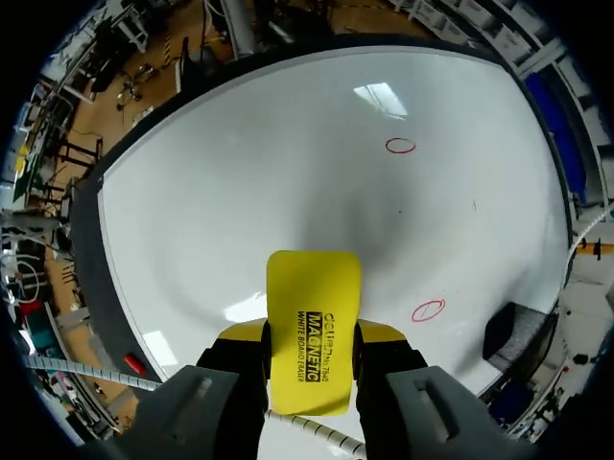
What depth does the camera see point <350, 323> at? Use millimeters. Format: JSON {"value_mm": 89}
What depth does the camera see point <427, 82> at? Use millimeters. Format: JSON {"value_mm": 175}
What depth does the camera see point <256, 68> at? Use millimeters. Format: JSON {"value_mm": 173}
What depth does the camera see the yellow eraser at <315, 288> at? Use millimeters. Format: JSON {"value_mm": 93}
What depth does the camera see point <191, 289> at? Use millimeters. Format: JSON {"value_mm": 170}
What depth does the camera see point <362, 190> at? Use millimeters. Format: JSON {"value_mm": 173}
